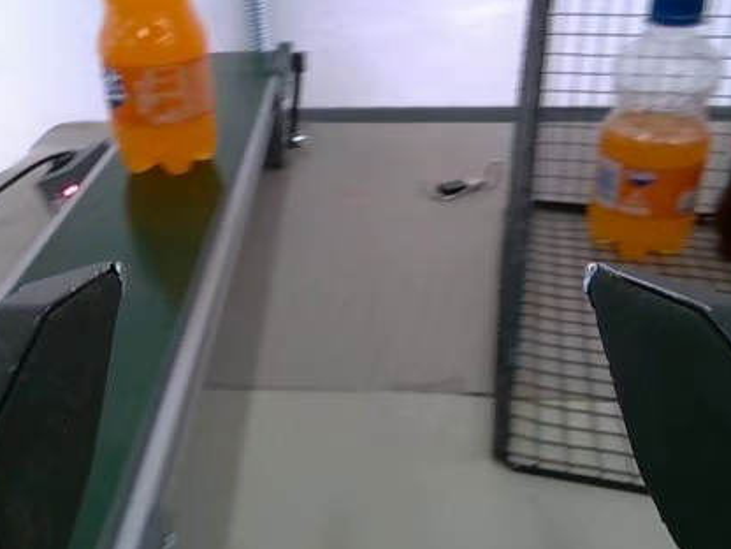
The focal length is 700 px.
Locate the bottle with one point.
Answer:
[151, 23]

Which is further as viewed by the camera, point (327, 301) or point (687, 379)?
point (327, 301)

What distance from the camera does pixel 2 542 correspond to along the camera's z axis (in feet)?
0.201

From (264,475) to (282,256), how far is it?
0.204 meters

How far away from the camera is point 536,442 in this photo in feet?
1.067

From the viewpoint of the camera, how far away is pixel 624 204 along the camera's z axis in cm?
44.2

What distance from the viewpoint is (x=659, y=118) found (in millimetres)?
420

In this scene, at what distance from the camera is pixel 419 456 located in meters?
0.320

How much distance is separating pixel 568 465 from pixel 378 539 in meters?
0.092

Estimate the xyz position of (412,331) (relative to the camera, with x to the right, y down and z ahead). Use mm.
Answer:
(26, 32, 404)

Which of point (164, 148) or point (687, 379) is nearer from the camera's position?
point (687, 379)

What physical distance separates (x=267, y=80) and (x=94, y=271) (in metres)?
0.520

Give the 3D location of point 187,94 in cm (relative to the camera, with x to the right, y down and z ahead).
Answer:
(-10.2, -10.3, 38.6)

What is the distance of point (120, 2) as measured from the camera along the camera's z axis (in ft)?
1.149

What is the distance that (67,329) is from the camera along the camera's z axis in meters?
0.079

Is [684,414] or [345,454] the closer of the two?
[684,414]

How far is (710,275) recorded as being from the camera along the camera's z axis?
441 millimetres

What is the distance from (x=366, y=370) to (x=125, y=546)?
0.656 ft
